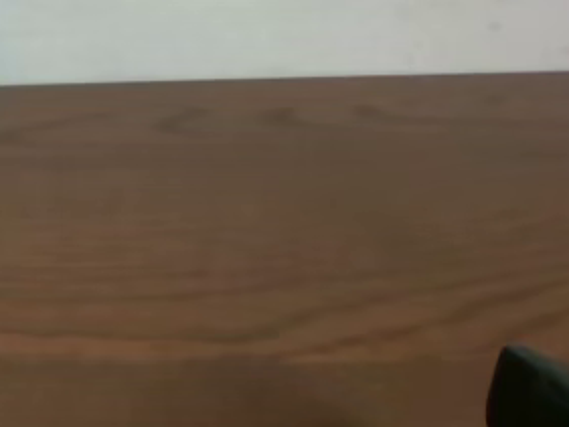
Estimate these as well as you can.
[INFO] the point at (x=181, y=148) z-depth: 19.5 inches
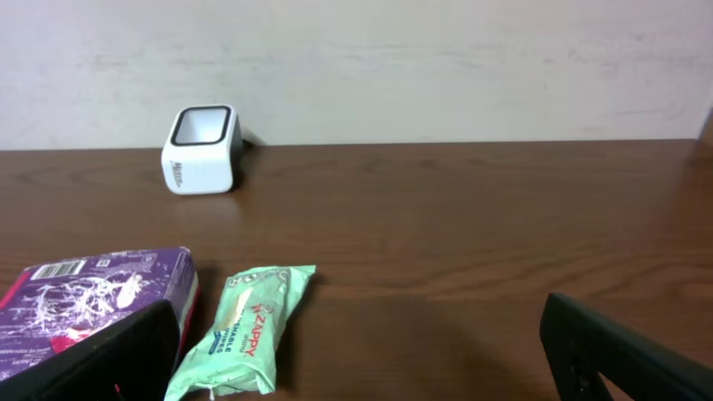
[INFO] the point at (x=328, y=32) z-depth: 20.5 inches
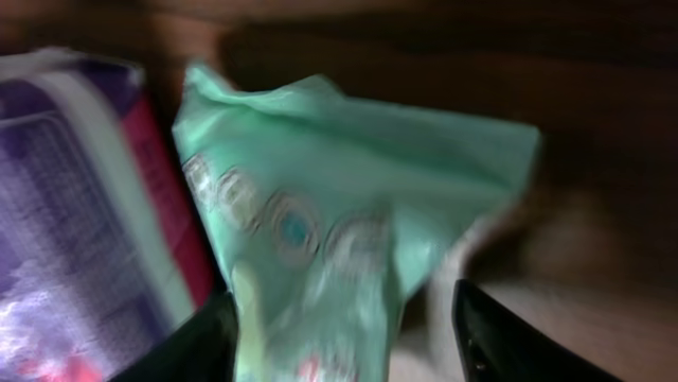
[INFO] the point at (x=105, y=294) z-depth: 3.9 inches
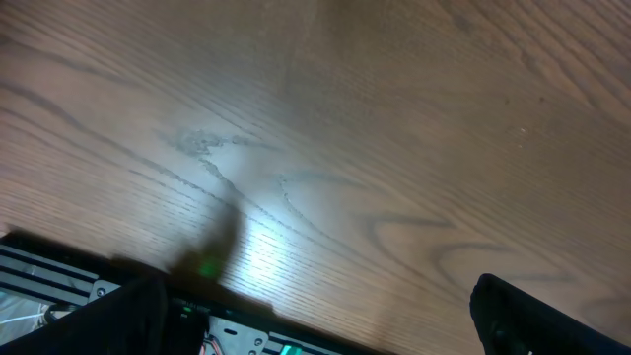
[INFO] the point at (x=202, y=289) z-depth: 15.1 inches
